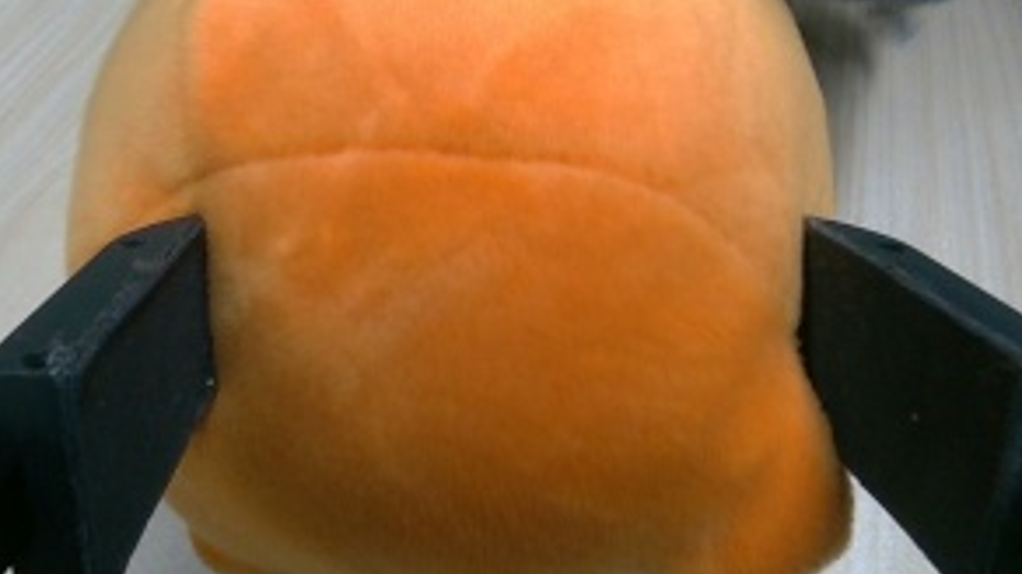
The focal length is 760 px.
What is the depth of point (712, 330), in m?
0.076
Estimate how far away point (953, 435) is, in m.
0.064
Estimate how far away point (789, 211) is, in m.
0.083
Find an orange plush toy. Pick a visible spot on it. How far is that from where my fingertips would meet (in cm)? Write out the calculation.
Where the fingertips would meet: pixel (495, 260), depth ≈ 11.4 cm
Orange plush toy: pixel (460, 82), depth ≈ 7.7 cm
Forward = object depth - fingertip depth = 7.7 - 11.4 = -3.7 cm
Right of the fingertips ≈ -0.7 cm
Down from the fingertips ≈ -2.0 cm
Straight-line distance = √(forward² + right² + down²) = √((-3.7)² + (-0.7)² + (-2.0)²) = 4.3 cm
